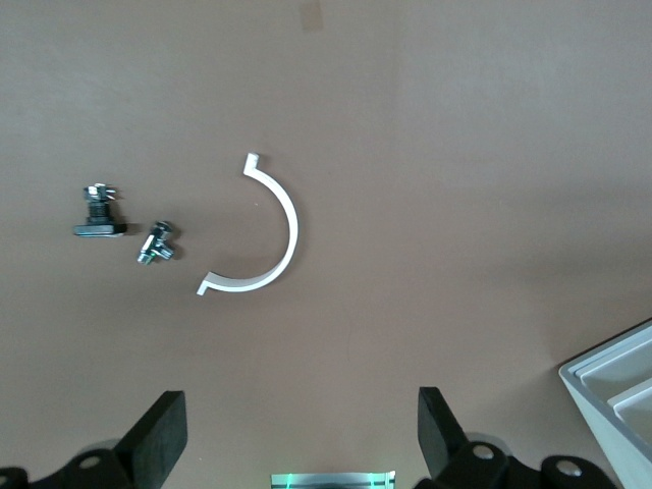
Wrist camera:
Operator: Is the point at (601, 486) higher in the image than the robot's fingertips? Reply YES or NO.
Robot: NO.
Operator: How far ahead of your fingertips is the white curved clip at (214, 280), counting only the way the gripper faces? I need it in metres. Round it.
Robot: Approx. 0.35 m.
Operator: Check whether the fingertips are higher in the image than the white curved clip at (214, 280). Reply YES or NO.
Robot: NO.
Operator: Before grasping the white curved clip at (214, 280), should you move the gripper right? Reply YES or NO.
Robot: NO.
